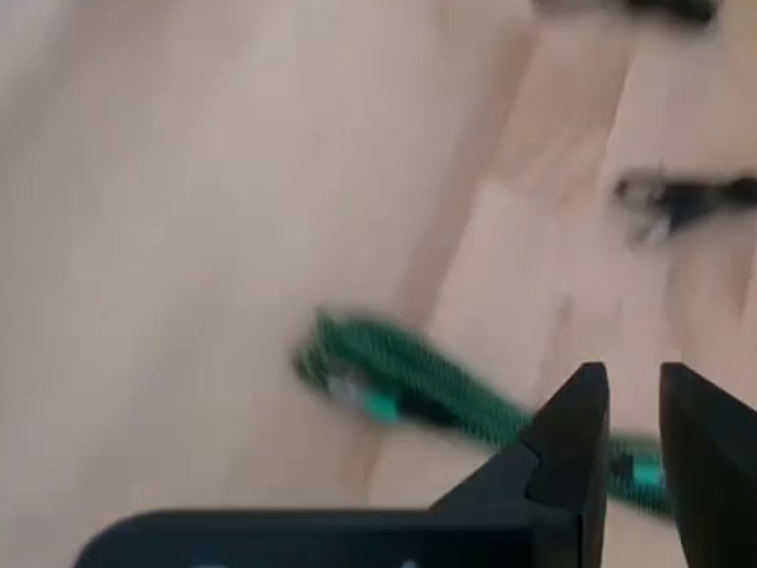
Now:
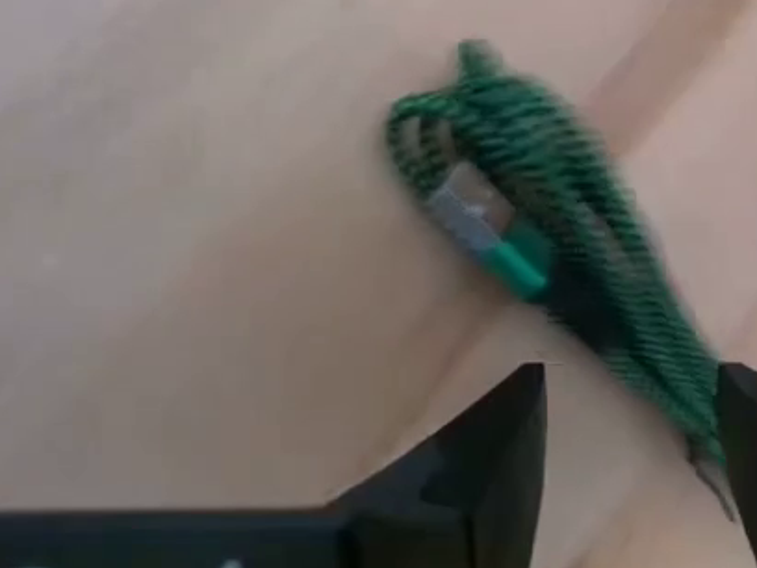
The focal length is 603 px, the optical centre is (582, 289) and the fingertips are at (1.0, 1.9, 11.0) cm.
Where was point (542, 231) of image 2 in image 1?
[389, 381]
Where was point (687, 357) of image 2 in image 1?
[500, 419]
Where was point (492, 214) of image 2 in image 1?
[361, 383]
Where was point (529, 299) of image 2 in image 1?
[399, 423]
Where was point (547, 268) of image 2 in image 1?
[401, 405]
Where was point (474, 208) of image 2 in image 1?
[352, 385]
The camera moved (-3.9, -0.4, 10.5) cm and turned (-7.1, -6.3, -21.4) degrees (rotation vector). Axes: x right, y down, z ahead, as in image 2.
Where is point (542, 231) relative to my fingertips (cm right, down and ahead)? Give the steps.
Same point in image 1: (389, 381)
Lens distortion: small
Without the rotation = (389, 381) rotated by (7.1, 6.3, 21.4) degrees = (453, 244)
Disparity in x = 453 - 542 = -89 px
Pixels from centre = 453 - 582 = -129 px
Depth = (focal length · move right - pixels from centre · move ahead) / disparity = (603 · (-3.9) - (-129) · 10.5) / (-89) = (-2351.7 - (-1354.5)) / (-89) = -997.2 / (-89) = 11.2 cm
Right of the camera = (x - centre x) · depth / focal length = (542 - 582) · 11.2 / 603 = -0.7 cm
Down from the camera = (y - centre y) · depth / focal length = (231 - 289) · 11.2 / 603 = -1.1 cm
From the fingertips = (right, down, depth) - fingertips = (-0.7, -1.1, 11.2) - (1.0, 1.9, 11.0) = (-1.7, -3.0, 0.2) cm
Is that point where the fingertips would close? no
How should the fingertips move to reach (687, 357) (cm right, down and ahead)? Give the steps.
Same point in image 1: (500, 419)
Lens distortion: small
Without the rotation = (500, 419) rotated by (7.1, 6.3, 21.4) degrees = (539, 317)
Disparity in x = 539 - 687 = -148 px
Pixels from centre = 539 - 582 = -43 px
Depth = (focal length · move right - pixels from centre · move ahead) / disparity = (603 · (-3.9) - (-43) · 10.5) / (-148) = (-2351.7 - (-451.5)) / (-148) = -1900.2 / (-148) = 12.8 cm
Right of the camera = (x - centre x) · depth / focal length = (687 - 582) · 12.8 / 603 = 2.2 cm
Down from the camera = (y - centre y) · depth / focal length = (357 - 289) · 12.8 / 603 = 1.4 cm
From the fingertips = (right, down, depth) - fingertips = (2.2, 1.4, 12.8) - (1.0, 1.9, 11.0) = (1.2, -0.5, 1.8) cm
Is that point where the fingertips would close? no
